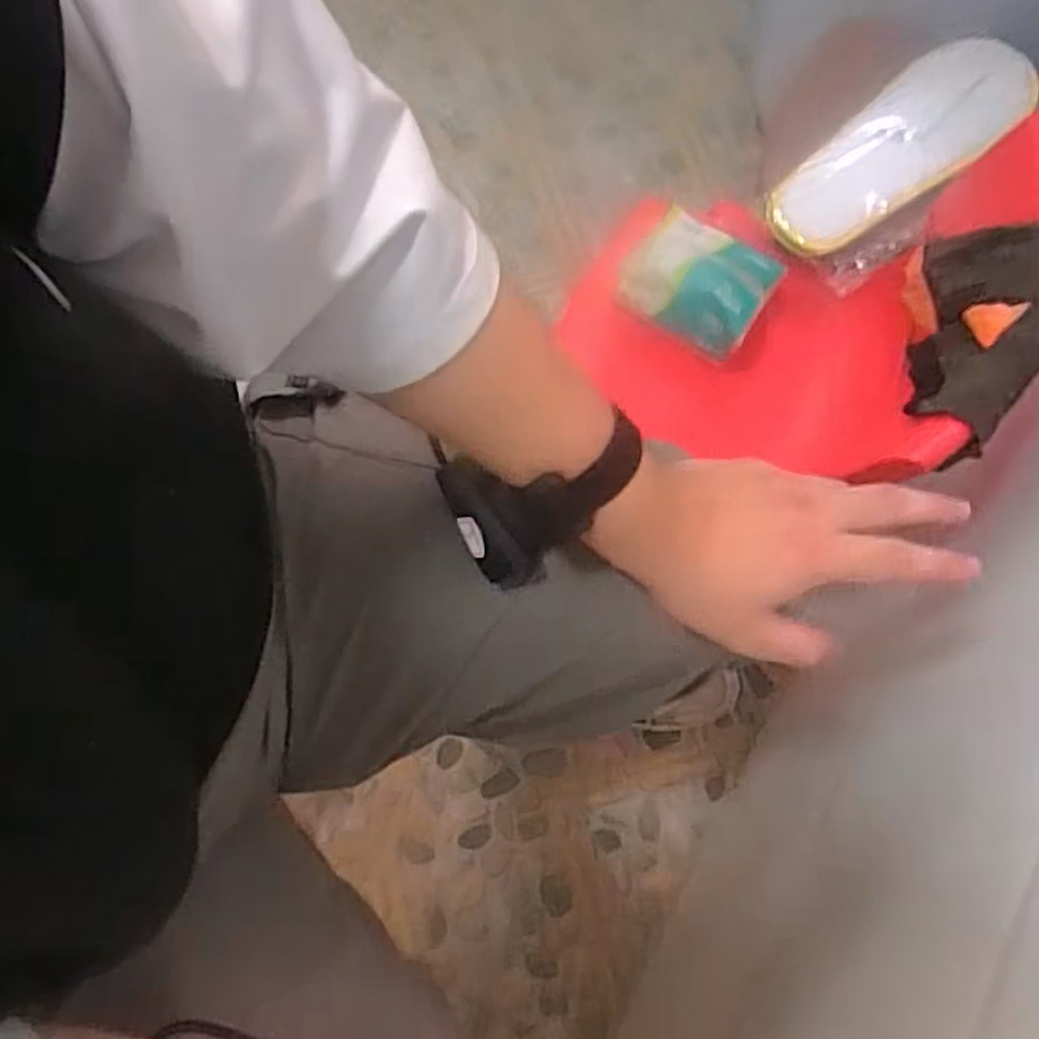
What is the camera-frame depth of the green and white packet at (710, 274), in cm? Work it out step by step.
Edge pixels: (632, 245), (759, 317)
Real span across the view ≈ 12.7 cm
Span in pixels = √((759 − 632)² + (317 − 245)²) = 146 px
Focal length ≈ 860 px
Distance from the camera = focal length × real span ÷ span in pixels = 860 × 12.7 ÷ 146 = 74.8 cm
